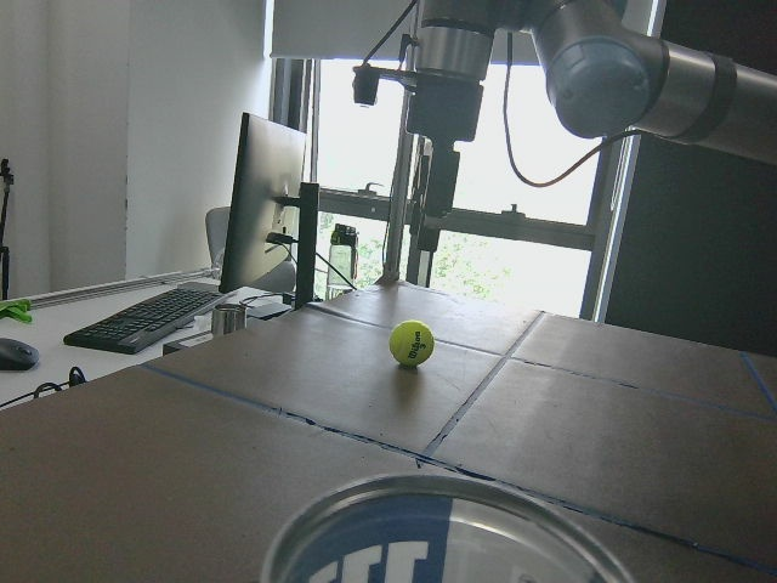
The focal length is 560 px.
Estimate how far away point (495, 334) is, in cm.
107.4
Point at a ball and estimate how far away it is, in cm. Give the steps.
Position in the image: (410, 340)
Edge pixels: (412, 321), (412, 366)
Span in the image = 366 - 321 = 45 px
Actual span ≈ 6.6 cm
Distance from the camera = focal length · actual span / span in the image = 560 · 6.6 / 45 = 82.1 cm
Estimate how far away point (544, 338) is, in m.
1.08
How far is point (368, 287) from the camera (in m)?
1.35
